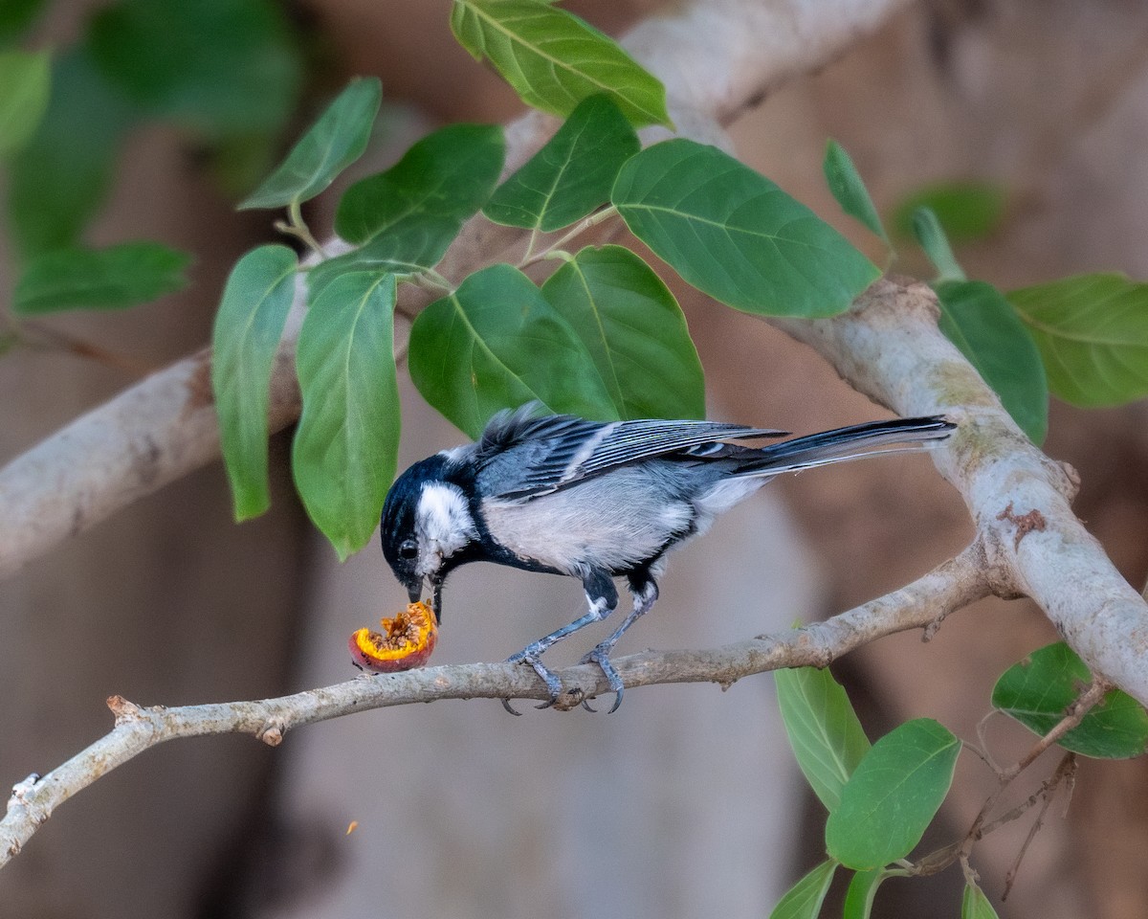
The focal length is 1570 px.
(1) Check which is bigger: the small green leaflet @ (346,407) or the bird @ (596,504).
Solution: bird
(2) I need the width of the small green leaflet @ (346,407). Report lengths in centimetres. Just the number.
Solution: 1.9
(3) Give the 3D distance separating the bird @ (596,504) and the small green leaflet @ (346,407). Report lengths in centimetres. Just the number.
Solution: 6.2
